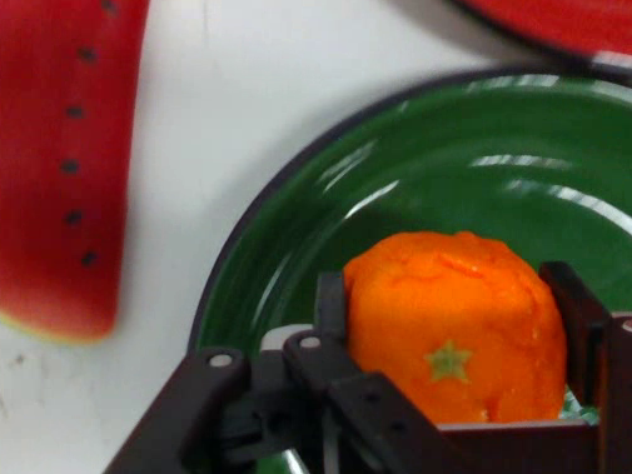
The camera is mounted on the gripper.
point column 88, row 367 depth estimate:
0.28 meters
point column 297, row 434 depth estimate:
0.14 meters
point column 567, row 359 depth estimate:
0.17 meters
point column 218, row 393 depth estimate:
0.13 meters
